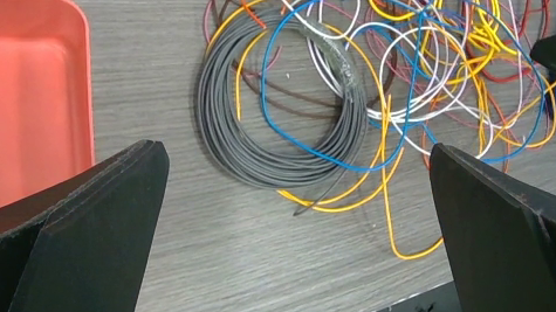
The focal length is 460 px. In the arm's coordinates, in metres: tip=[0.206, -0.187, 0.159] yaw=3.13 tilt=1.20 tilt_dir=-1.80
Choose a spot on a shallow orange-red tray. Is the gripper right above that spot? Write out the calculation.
Shallow orange-red tray: pixel (11, 56)
Going straight down, the gripper lands at: (179, 188)
Error right in the picture ≈ -0.094 m
Error up in the picture ≈ 0.064 m
Picture right, in the arm's axes = (cos(yaw), sin(yaw)) = (cos(3.13), sin(3.13)) = (-1.000, 0.012)
Picture up, in the arm's axes = (-sin(yaw), cos(yaw)) = (-0.012, -1.000)
Move = error right × picture right + error up × picture up = -0.094 × (-1.000, 0.012) + 0.064 × (-0.012, -1.000) = (0.093, -0.065) m
New position = tip + move = (0.206, -0.187) + (0.093, -0.065) = (0.299, -0.252) m
Length of the move = √(0.093² + (-0.065)²) = 0.113 m
Lined up (within 0.02 m)? 0.113 ≥ 0.02, so no
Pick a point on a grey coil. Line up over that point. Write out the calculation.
Grey coil: pixel (255, 165)
Going straight down, the gripper lands at: (179, 188)
Error right in the picture ≈ 0.044 m
Error up in the picture ≈ 0.015 m
Picture right, in the arm's axes = (cos(yaw), sin(yaw)) = (cos(3.13), sin(3.13)) = (-1.000, 0.012)
Picture up, in the arm's axes = (-sin(yaw), cos(yaw)) = (-0.012, -1.000)
Move = error right × picture right + error up × picture up = 0.044 × (-1.000, 0.012) + 0.015 × (-0.012, -1.000) = (-0.044, -0.014) m
New position = tip + move = (0.206, -0.187) + (-0.044, -0.014) = (0.162, -0.201) m
Length of the move = √((-0.044)² + (-0.014)²) = 0.046 m
Lined up to begin with (within 0.02 m)? 0.046 ≥ 0.02, so no
